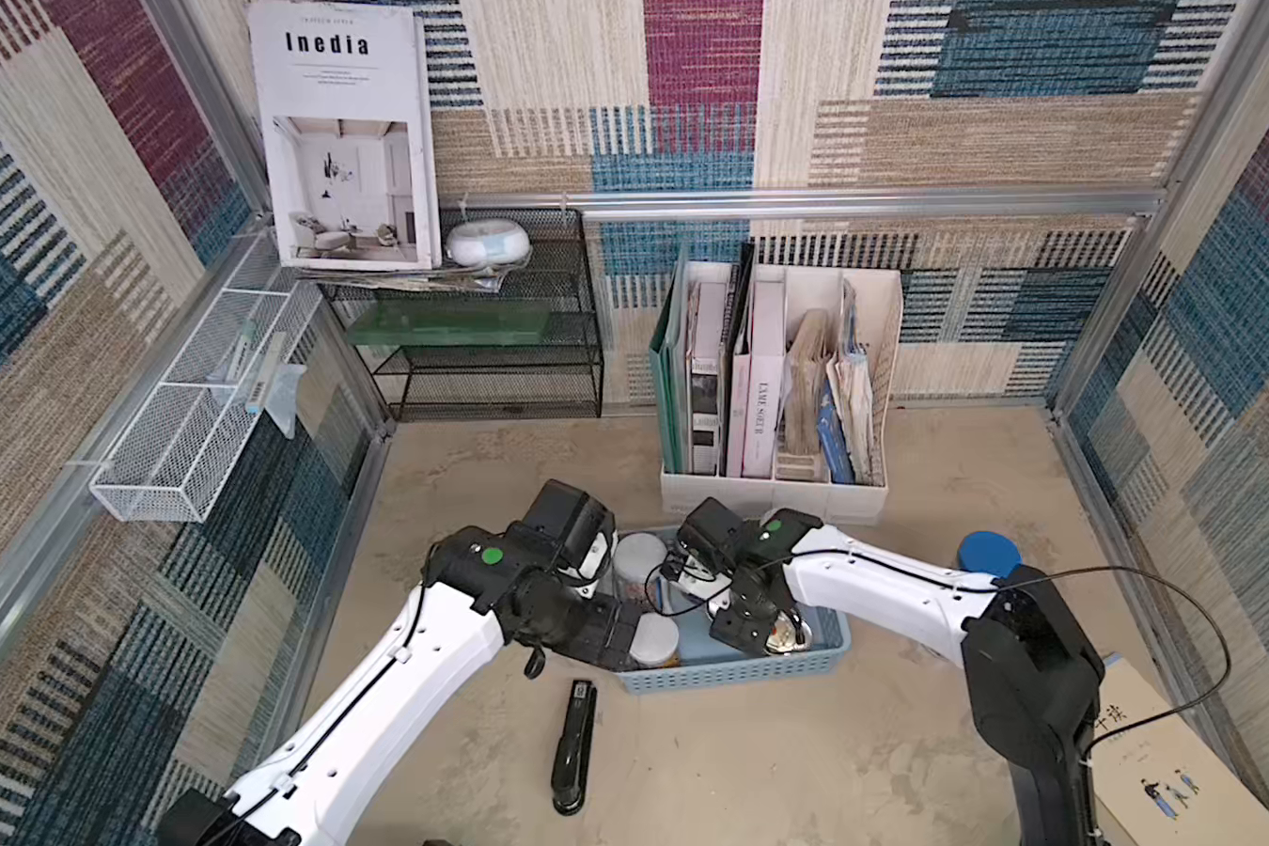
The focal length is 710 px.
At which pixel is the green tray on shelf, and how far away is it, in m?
(479, 322), 1.041 m
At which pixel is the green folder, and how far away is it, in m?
(668, 349), 0.867 m
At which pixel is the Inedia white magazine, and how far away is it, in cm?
(345, 88), 77.4 cm
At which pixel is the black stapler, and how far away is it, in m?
(571, 765), 0.819 m
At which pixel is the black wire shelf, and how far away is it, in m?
(505, 322), 1.048 m
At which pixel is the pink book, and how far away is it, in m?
(757, 399), 0.977 m
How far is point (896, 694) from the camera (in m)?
0.910
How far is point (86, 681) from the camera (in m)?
0.669
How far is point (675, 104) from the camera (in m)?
0.871
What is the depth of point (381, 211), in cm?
81.0
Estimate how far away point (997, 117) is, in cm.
89.6
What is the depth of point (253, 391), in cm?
76.7
